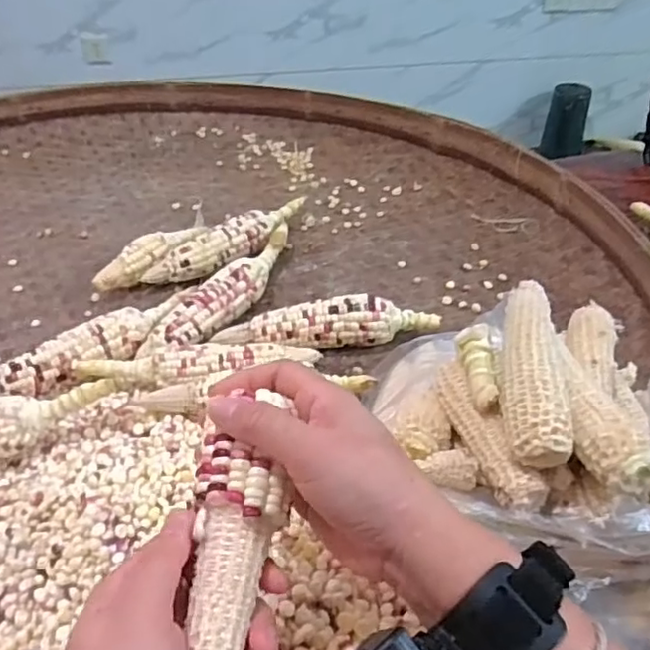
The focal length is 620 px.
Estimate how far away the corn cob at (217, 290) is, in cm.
67.5
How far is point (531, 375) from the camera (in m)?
0.384
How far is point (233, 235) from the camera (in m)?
0.733
